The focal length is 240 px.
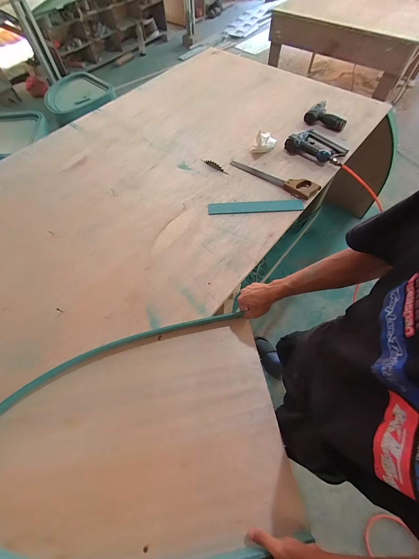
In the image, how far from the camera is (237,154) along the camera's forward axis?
106.3 centimetres

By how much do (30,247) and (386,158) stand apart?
1882 millimetres

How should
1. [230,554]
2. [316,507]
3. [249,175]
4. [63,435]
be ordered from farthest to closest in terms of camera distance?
1. [316,507]
2. [249,175]
3. [63,435]
4. [230,554]

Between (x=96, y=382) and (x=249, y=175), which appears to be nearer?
(x=96, y=382)

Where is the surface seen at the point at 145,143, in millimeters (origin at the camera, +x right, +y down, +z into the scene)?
(-302, -639, 1136)

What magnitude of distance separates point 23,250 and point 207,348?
2.482 ft

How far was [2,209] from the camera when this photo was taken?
101.0 cm

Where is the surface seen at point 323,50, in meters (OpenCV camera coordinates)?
(0.758, -1.526, 1.607)

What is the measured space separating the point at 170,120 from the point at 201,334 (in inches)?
42.23

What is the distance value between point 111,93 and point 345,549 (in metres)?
3.408

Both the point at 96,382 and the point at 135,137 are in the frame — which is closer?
the point at 96,382

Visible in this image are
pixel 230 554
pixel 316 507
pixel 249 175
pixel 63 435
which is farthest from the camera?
pixel 316 507

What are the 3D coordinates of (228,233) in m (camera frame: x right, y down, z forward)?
(0.070, -0.167, 0.872)

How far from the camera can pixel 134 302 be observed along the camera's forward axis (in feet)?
2.477

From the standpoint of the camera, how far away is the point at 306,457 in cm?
50.1

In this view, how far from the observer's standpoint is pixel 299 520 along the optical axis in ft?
1.685

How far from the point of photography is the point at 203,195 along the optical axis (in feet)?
3.177

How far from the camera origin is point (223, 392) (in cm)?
61.7

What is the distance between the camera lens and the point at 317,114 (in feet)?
3.633

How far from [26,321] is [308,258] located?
1809 millimetres

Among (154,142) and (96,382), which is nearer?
(96,382)

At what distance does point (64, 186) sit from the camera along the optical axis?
1.029m

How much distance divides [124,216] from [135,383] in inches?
24.14
